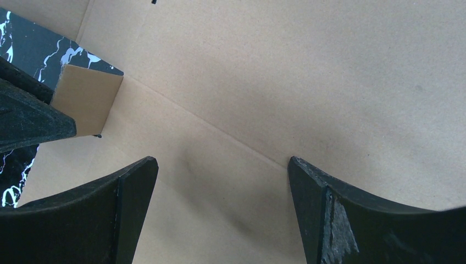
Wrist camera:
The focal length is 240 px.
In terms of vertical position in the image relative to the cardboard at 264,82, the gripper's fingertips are further down.
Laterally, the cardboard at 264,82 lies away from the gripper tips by 1 inch to the right.
